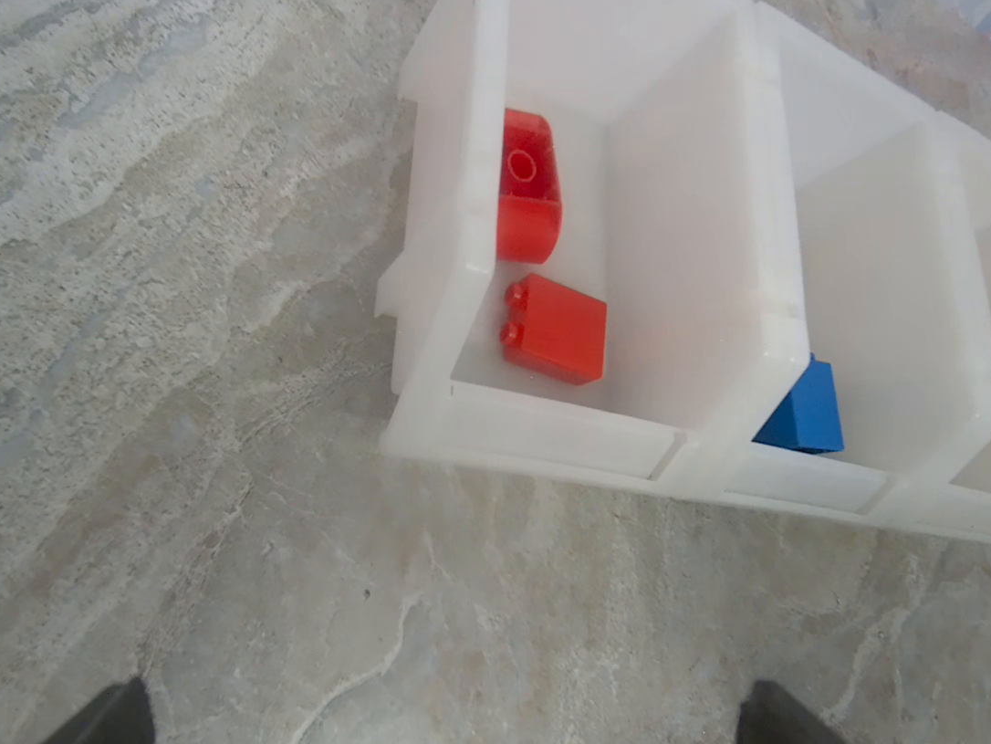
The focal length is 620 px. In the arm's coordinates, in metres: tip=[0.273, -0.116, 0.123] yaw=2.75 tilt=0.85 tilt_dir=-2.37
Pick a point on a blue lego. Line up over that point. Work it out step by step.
Blue lego: at (800, 427)
Where the gripper would land: (286, 641)
Error right in the picture ≈ 0.208 m
Error up in the picture ≈ 0.073 m
Picture right, in the arm's axes = (cos(yaw), sin(yaw)) = (cos(2.75), sin(2.75)) = (-0.924, 0.382)
Picture up, in the arm's axes = (-sin(yaw), cos(yaw)) = (-0.382, -0.924)
Move = error right × picture right + error up × picture up = 0.208 × (-0.924, 0.382) + 0.073 × (-0.382, -0.924) = (-0.220, 0.012) m
Goal = tip + move = (0.273, -0.116) + (-0.220, 0.012) = (0.053, -0.104) m
Length of the move = √((-0.220)² + 0.012²) = 0.220 m
Lined up before moving (within 0.02 m)? 0.220 ≥ 0.02, so no
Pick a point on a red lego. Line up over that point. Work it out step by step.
Red lego: at (558, 320)
Where the gripper would land: (286, 641)
Error right in the picture ≈ 0.095 m
Error up in the picture ≈ 0.107 m
Picture right, in the arm's axes = (cos(yaw), sin(yaw)) = (cos(2.75), sin(2.75)) = (-0.924, 0.382)
Picture up, in the arm's axes = (-sin(yaw), cos(yaw)) = (-0.382, -0.924)
Move = error right × picture right + error up × picture up = 0.095 × (-0.924, 0.382) + 0.107 × (-0.382, -0.924) = (-0.129, -0.063) m
Goal = tip + move = (0.273, -0.116) + (-0.129, -0.063) = (0.144, -0.179) m
Length of the move = √((-0.129)² + (-0.063)²) = 0.144 m
Lined up before moving (within 0.02 m)? 0.144 ≥ 0.02, so no
